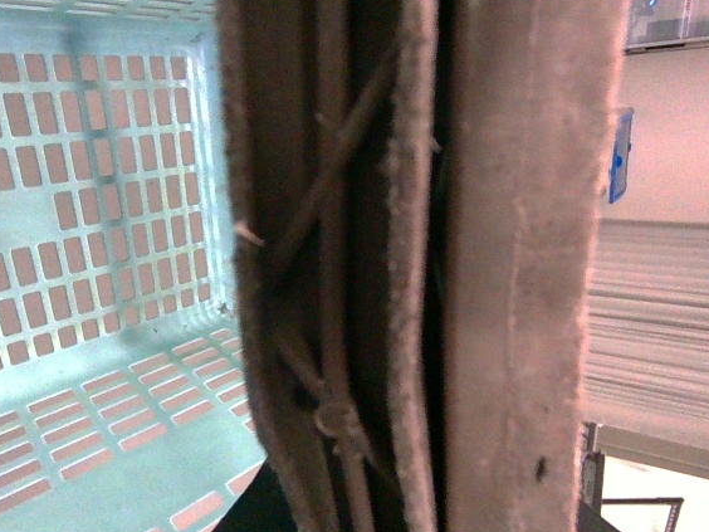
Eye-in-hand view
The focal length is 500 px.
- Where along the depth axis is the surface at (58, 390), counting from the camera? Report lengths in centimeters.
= 31.4
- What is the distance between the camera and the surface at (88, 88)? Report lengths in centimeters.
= 28.6
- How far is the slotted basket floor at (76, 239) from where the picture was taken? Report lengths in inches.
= 12.0
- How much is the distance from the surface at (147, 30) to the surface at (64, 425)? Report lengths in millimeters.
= 239
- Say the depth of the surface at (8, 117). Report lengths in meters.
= 0.264
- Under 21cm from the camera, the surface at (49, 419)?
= No.
